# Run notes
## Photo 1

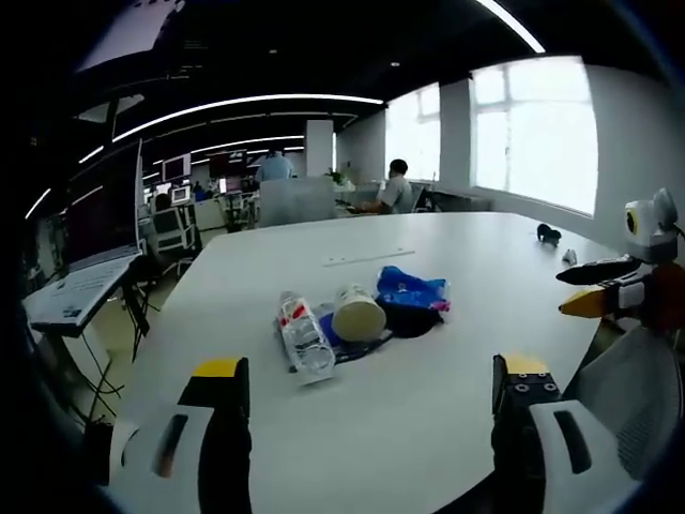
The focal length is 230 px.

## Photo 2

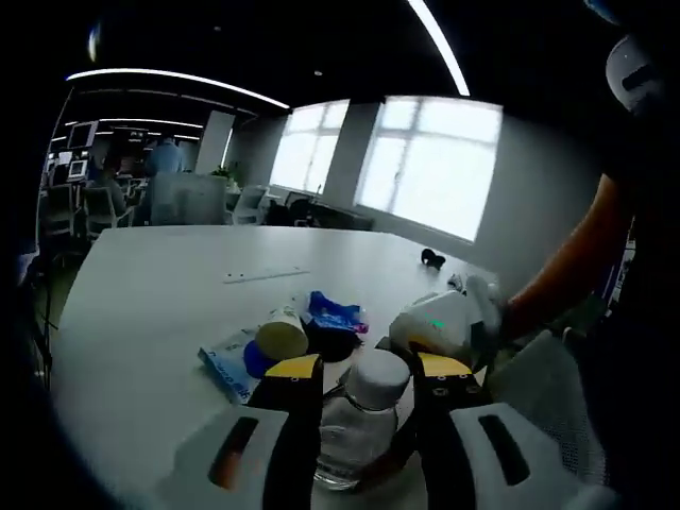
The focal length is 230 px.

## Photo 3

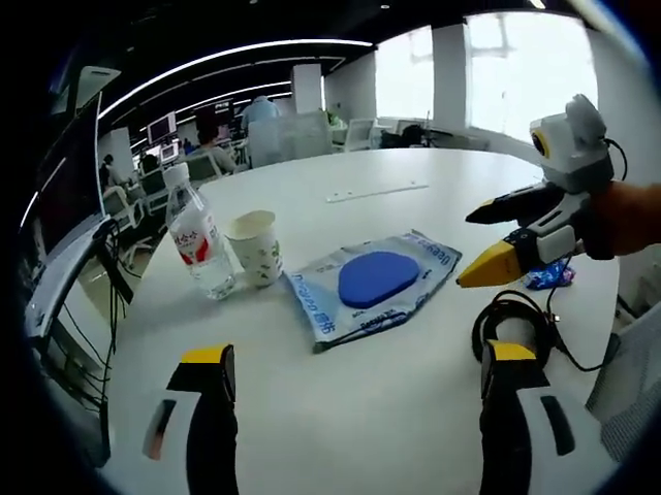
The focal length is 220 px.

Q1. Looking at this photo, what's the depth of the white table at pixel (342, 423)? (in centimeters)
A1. 13.8 cm

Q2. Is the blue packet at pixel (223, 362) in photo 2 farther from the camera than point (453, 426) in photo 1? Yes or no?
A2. yes

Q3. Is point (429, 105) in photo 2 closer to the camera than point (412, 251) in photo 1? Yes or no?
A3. no

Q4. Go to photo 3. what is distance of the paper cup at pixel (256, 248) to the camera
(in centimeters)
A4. 23.1 cm

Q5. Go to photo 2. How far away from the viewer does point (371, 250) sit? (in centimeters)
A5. 123.4 cm

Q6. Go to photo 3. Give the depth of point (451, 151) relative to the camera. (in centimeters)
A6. 112.2 cm

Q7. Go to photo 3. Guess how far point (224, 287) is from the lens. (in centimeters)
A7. 25.0 cm

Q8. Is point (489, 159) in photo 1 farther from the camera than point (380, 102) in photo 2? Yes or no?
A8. no

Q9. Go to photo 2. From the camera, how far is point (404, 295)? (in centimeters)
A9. 71.2 cm

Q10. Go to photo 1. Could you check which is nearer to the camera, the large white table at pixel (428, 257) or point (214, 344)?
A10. point (214, 344)

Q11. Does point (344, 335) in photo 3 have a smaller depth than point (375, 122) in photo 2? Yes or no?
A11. yes

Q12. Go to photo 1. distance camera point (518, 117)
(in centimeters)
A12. 176.0 cm

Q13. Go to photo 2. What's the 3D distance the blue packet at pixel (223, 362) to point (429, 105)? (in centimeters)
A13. 331.7 cm

